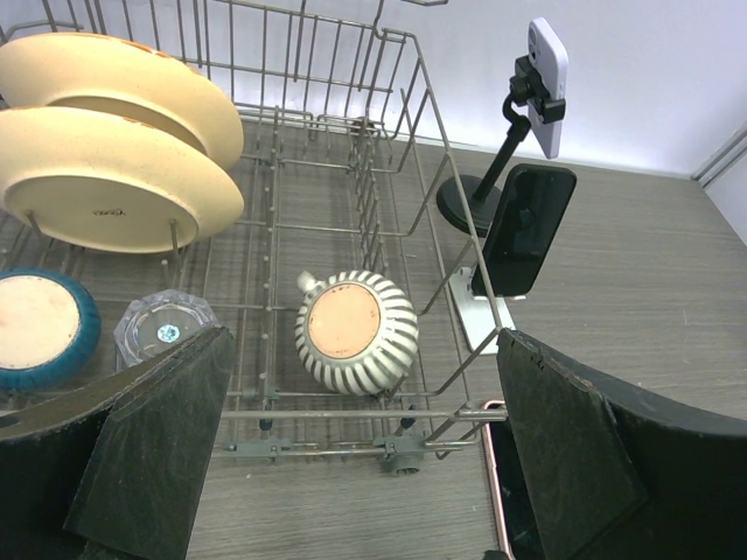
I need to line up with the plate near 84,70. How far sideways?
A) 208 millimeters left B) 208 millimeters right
A)

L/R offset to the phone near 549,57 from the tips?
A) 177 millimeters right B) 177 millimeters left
A)

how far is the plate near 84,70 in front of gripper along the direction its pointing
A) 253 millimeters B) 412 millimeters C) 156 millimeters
A)

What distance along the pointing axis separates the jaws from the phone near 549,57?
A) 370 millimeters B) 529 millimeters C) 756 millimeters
A)

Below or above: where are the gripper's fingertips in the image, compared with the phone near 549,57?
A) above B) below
B)

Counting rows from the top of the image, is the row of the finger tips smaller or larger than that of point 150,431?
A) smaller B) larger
A)

